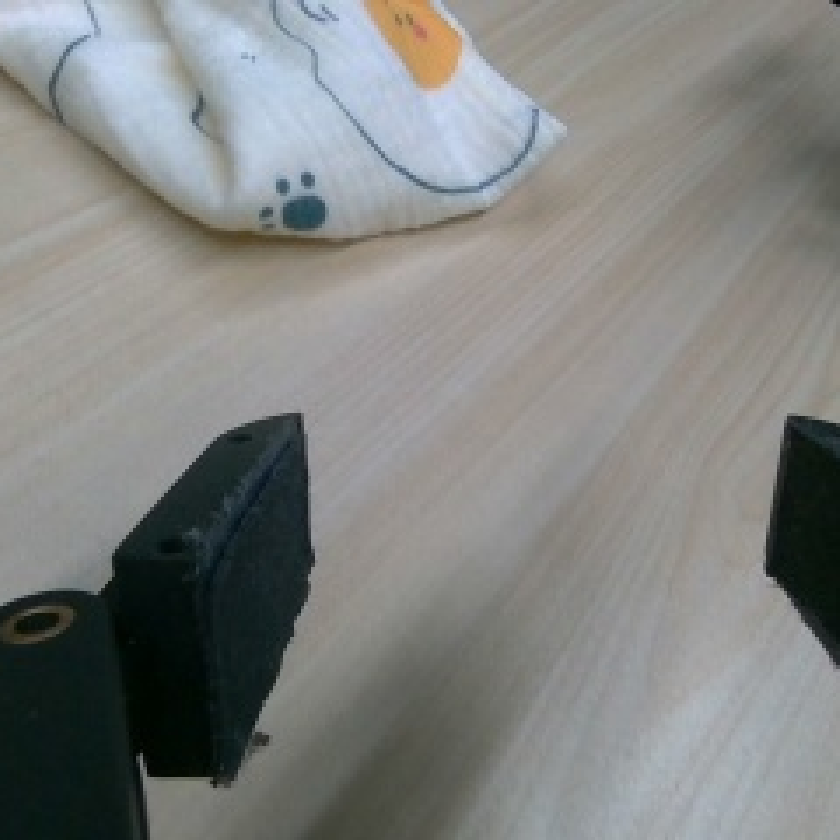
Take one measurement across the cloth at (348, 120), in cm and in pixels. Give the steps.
Physical span ≈ 12.0 cm
Opposite edges: (61, 120), (558, 120)
Span in the image = 558 - 61 = 497 px
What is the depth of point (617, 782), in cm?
13.2
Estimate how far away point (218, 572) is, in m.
0.070
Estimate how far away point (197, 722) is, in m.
0.069
